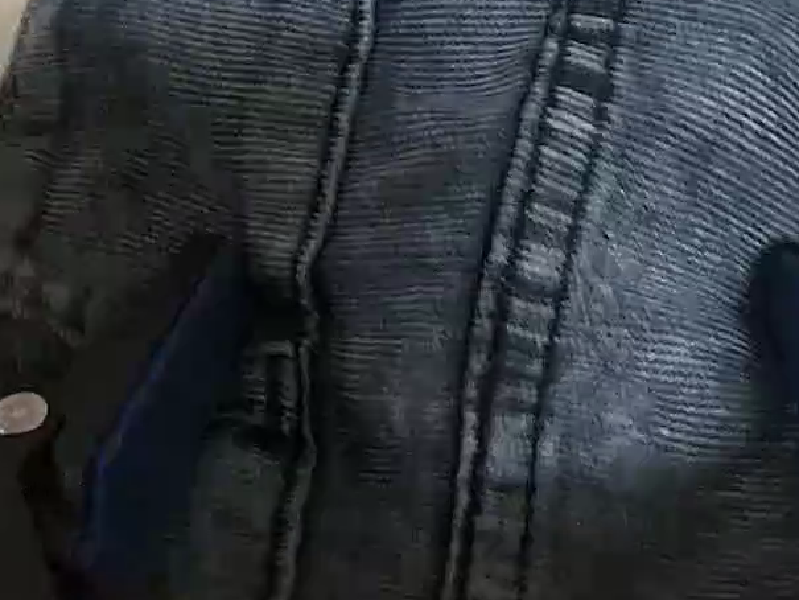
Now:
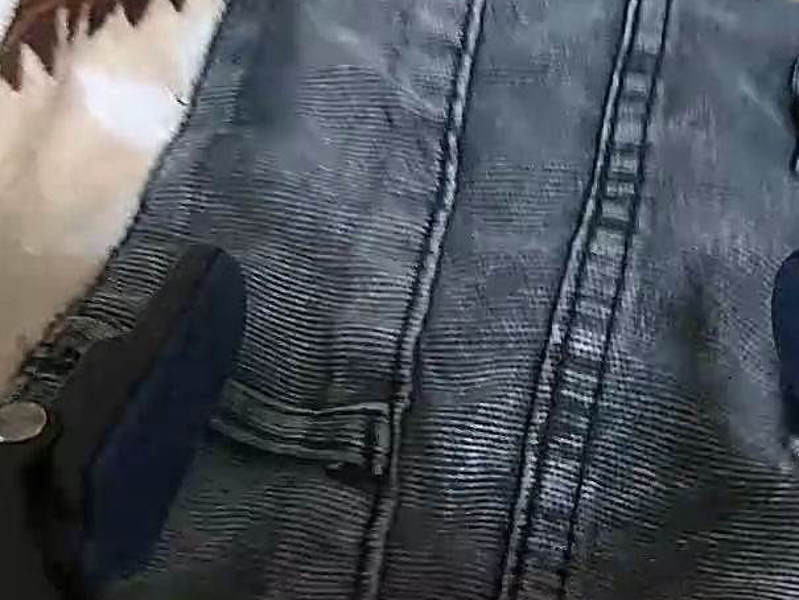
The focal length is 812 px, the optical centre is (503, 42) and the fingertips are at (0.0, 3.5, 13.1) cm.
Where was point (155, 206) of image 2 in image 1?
[22, 82]
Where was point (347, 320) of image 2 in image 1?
[237, 232]
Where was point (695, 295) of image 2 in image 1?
[685, 190]
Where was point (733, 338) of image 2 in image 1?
[731, 249]
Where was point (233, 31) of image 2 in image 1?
out of view
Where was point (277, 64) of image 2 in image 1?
out of view
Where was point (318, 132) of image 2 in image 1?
out of view
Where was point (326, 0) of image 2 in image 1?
out of view
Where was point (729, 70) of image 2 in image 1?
out of view
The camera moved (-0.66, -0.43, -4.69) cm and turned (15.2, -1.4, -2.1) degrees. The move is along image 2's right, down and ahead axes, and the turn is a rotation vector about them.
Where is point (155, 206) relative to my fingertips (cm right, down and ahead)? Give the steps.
In image 1: (22, 82)
Lens distortion: too large to triangulate
Depth ≈ 15.7 cm
Right of the camera ≈ -7.3 cm
Down from the camera ≈ 3.5 cm
Offset = (right, down, depth) - fingertips = (-7.3, 3.5, 15.7) - (0.0, 3.5, 13.1) = (-7.3, 0.0, 2.6) cm
Would closing now pinch that exact spot? no
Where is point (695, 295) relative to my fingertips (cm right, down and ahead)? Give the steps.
In image 1: (685, 190)
Lens distortion: too large to triangulate
Depth ≈ 14.3 cm
Right of the camera ≈ 3.6 cm
Down from the camera ≈ 4.7 cm
Offset = (right, down, depth) - fingertips = (3.6, 4.7, 14.3) - (0.0, 3.5, 13.1) = (3.6, 1.2, 1.2) cm
Would closing now pinch that exact spot? maybe
